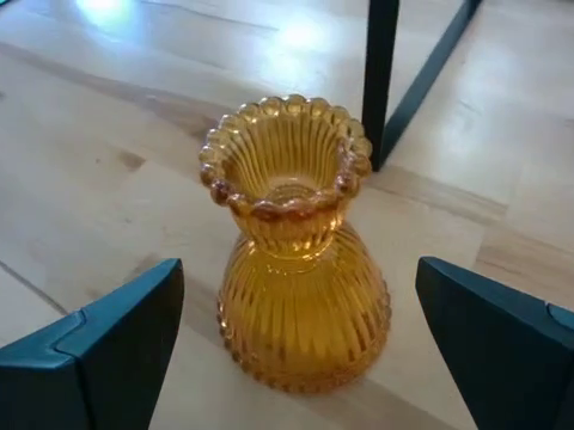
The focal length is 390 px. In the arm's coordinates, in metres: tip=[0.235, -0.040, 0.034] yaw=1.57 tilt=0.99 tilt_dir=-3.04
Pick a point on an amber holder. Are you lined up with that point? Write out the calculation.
Amber holder: pixel (293, 300)
Spot straight below the gripper: (310, 280)
Error right in the image ≈ -0.006 m
Error up in the image ≈ 0.001 m
Image right, in the arm's axes = (cos(yaw), sin(yaw)) = (cos(1.57), sin(1.57)) = (0.001, 1.000)
Image up, in the arm's axes = (-sin(yaw), cos(yaw)) = (-1.000, 0.001)
Move = error right × image right + error up × image up = -0.006 × (0.001, 1.000) + 0.001 × (-1.000, 0.001) = (-0.001, -0.006) m
Goal = tip + move = (0.235, -0.040) + (-0.001, -0.006) = (0.234, -0.046) m
Distance to move = √((-0.001)² + (-0.006)²) = 0.006 m
Lined up (within 0.02 m)? 0.006 < 0.02, so yes
